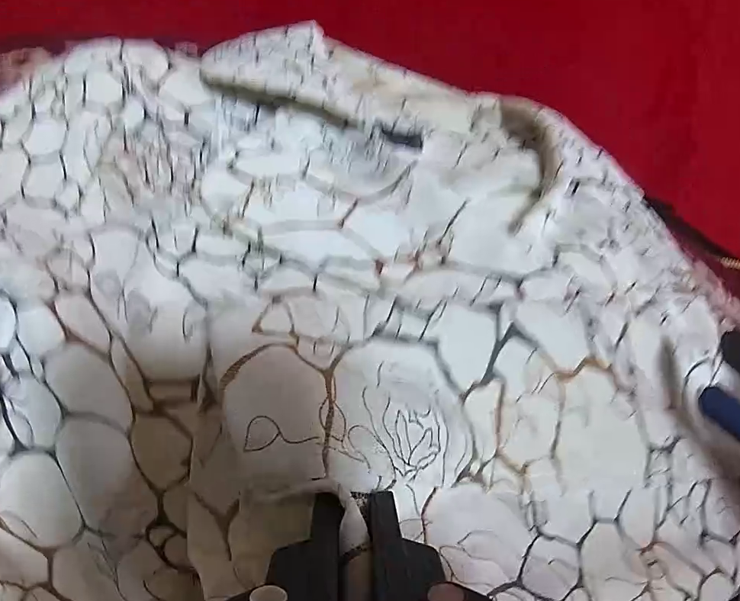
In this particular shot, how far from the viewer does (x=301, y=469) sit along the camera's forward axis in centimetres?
11.5

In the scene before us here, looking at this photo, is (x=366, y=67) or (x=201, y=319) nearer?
(x=201, y=319)

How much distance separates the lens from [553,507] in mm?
153

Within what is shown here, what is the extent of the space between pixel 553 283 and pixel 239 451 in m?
0.162

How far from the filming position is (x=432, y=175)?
0.785 ft

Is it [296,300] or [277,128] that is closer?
[296,300]

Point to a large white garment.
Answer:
(166,288)

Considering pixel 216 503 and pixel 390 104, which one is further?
pixel 390 104

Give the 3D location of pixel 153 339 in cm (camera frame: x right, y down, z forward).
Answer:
(-7.8, 1.2, 15.6)

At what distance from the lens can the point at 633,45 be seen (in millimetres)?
428

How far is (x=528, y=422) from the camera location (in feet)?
0.555

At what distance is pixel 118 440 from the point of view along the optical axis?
0.407ft

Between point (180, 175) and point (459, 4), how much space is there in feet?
1.197

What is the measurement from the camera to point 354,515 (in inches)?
4.03

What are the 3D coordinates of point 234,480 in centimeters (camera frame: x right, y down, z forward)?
(-3.7, 4.9, 11.8)

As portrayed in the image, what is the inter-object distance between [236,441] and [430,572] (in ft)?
0.211

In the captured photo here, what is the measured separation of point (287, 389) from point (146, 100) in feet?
0.526

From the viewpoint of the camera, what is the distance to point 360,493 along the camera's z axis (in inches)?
4.47
